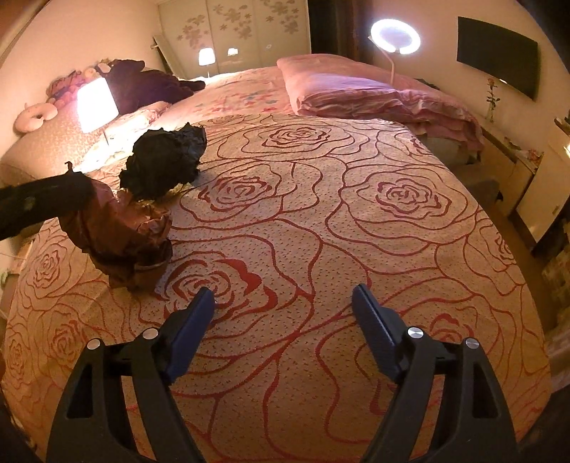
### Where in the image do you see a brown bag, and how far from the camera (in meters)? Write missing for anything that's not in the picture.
(120,234), 0.103 m

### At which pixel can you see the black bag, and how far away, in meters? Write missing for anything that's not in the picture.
(164,164), 0.159 m

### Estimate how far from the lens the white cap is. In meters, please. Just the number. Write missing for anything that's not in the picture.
missing

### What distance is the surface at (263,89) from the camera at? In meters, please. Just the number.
0.964

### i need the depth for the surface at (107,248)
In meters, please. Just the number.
0.103

